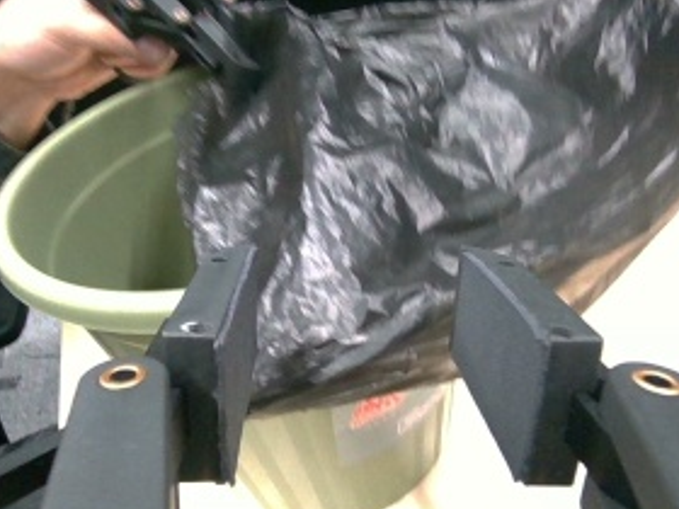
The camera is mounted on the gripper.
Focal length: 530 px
(1) Where along the depth axis is the sticker located at (396, 415), counting from the camera? Use inches. Leave out the unit.
Solution: 9.3
(2) Looking at this photo, is the green bin located at (93, 214) or the spot at (95, 381) farther from where the picture was taken?
Solution: green bin located at (93, 214)
(3) Is the spot at (90, 127) or is the spot at (187, 490) the farther one from the camera?
Solution: spot at (187, 490)
(4) Tell which is farther away: the spot at (217, 1) or the spot at (311, 432).
Solution: spot at (217, 1)
(5) Where along the depth axis is the spot at (529, 449), counting from the camera? Use inches. Leave out the unit.
Solution: 3.1
(6) What's the depth to the spot at (529, 350)? Use inches. Leave out the unit.
Solution: 3.0
